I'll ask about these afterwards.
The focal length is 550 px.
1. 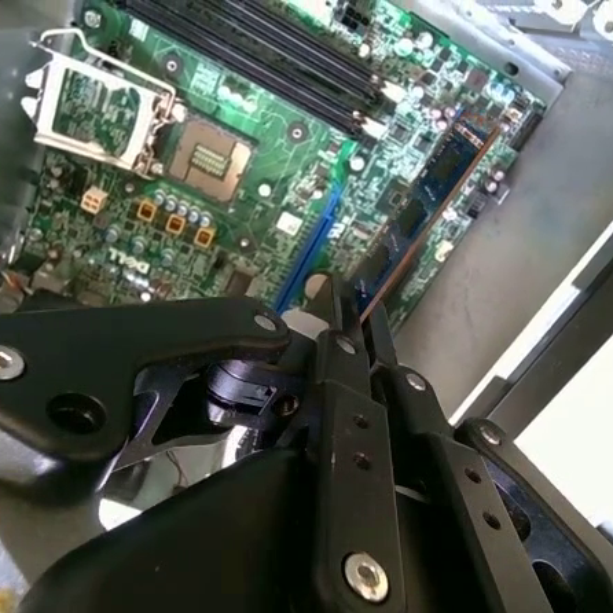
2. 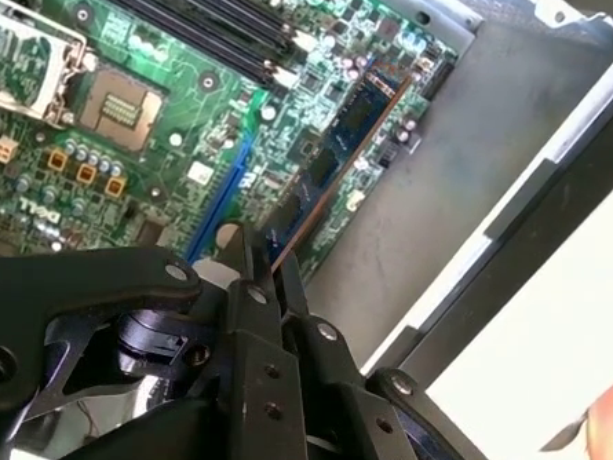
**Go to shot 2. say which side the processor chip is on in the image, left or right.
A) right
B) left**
B

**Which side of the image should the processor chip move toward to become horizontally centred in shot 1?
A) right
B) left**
A

